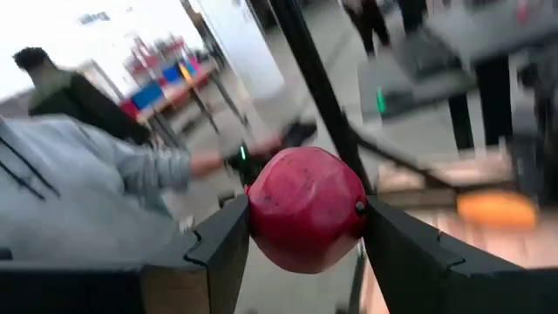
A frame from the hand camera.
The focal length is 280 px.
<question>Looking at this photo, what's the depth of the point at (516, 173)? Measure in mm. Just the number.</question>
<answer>595</answer>
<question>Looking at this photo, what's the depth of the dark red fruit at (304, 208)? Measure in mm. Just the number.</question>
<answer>93</answer>
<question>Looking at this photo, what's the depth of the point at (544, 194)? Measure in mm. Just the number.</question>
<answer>530</answer>
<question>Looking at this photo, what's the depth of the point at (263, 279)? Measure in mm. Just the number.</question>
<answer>1767</answer>
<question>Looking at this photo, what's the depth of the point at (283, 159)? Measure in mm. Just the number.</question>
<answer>106</answer>
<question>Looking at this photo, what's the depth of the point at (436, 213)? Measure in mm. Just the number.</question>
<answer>627</answer>
